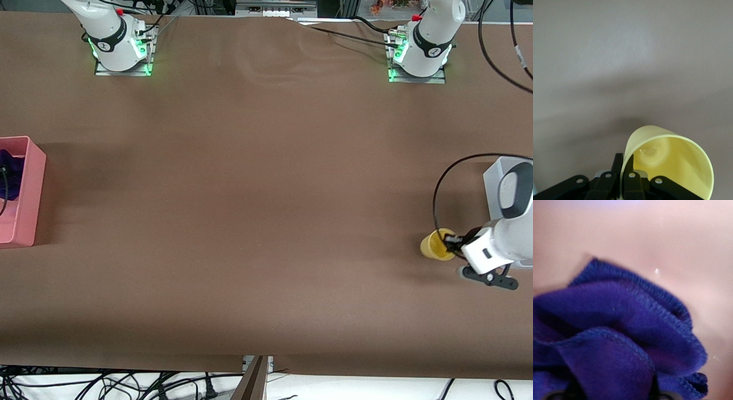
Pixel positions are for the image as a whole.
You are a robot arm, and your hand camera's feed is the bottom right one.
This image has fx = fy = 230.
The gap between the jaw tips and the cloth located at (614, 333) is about 0.049 m.
